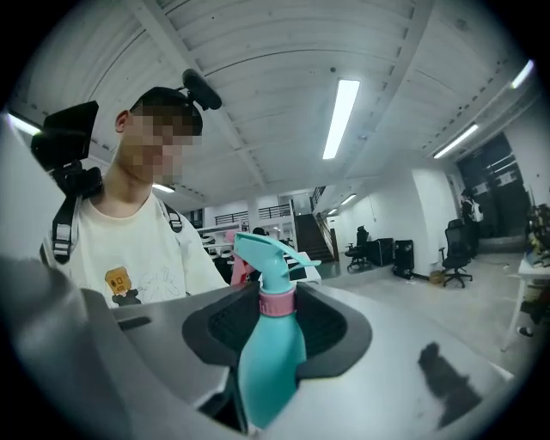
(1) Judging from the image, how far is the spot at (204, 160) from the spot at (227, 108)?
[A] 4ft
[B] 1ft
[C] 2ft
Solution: A
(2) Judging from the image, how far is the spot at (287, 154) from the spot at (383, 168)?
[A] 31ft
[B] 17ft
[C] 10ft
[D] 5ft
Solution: C
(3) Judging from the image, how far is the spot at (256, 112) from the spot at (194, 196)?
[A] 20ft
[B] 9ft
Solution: B
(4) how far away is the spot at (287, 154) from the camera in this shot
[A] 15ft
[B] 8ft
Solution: B
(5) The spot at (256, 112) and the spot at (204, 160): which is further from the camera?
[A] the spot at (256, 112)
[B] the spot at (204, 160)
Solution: B
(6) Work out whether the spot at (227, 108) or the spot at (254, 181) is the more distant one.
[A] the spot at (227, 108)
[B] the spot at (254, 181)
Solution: B
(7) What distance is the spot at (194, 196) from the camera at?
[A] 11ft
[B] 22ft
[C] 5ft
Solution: A
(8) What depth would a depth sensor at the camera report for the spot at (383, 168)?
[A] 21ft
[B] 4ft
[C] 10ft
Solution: C
